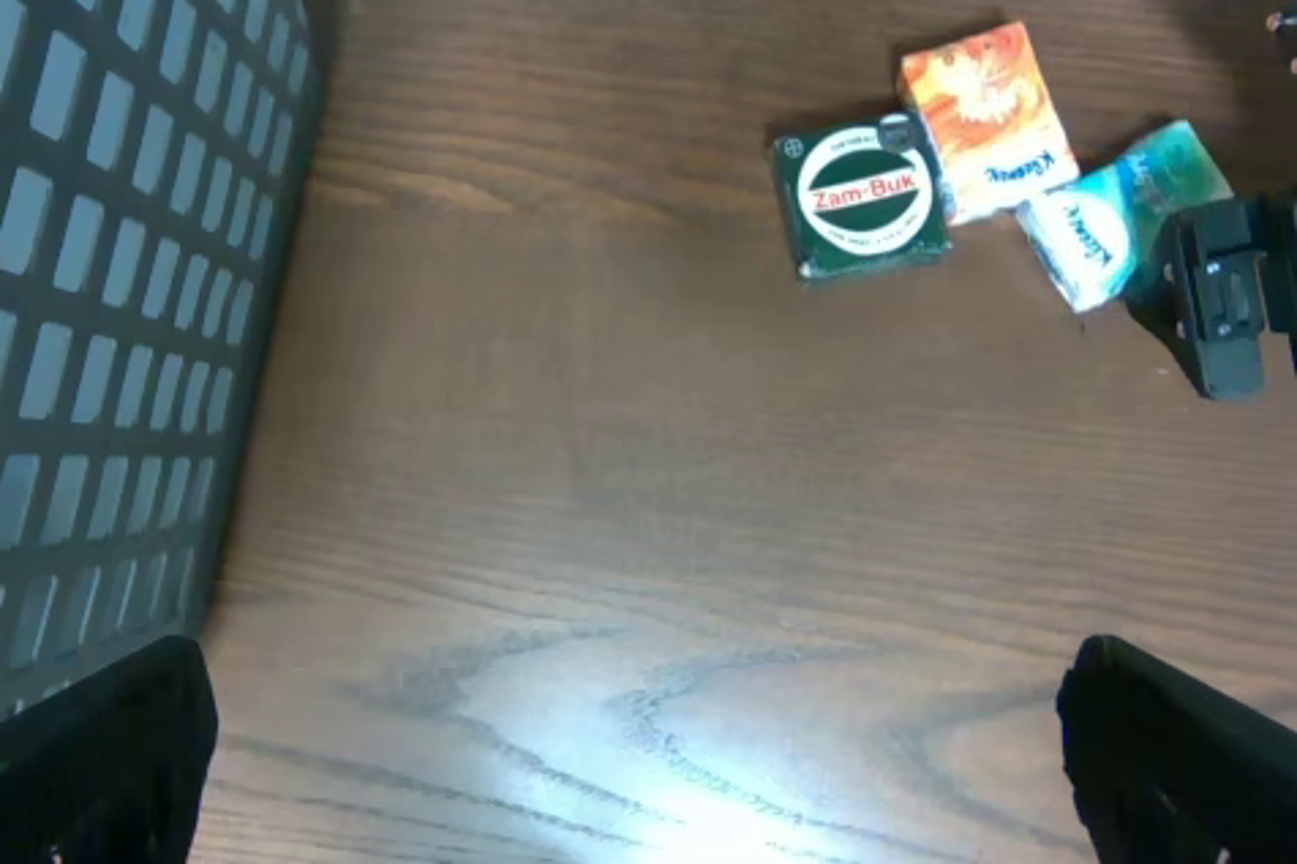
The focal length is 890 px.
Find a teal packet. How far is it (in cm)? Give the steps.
Pixel: (1091, 224)
Opposite edges: (1044, 265), (1218, 169)
Size in pixels = √((1218 - 1044)² + (265 - 169)²) = 199 px
Physical size ≈ 7.8 cm
Distance = focal length · physical size / size in pixels = 890 · 7.8 / 199 = 34.9 cm
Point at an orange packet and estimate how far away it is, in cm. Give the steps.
Pixel: (976, 88)
Opposite edges: (956, 43), (1018, 206)
Size in pixels = √((1018 - 956)² + (206 - 43)²) = 174 px
Physical size ≈ 7.4 cm
Distance = focal length · physical size / size in pixels = 890 · 7.4 / 174 = 37.9 cm
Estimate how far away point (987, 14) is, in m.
0.403
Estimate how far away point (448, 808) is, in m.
0.377
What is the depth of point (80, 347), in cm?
24.9
